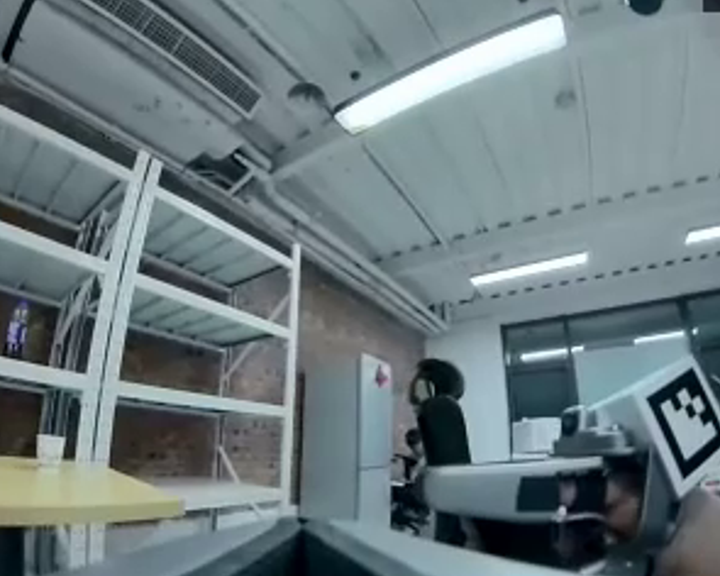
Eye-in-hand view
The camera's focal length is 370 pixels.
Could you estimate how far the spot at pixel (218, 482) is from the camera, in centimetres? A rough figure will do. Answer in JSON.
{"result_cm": 172}
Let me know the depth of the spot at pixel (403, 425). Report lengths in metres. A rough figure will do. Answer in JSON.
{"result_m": 4.36}
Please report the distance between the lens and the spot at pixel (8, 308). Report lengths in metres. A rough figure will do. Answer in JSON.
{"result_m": 1.23}
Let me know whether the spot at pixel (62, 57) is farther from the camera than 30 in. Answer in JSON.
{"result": true}
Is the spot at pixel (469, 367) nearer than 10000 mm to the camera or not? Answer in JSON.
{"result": true}
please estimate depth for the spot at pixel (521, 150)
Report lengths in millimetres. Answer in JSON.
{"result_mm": 2697}
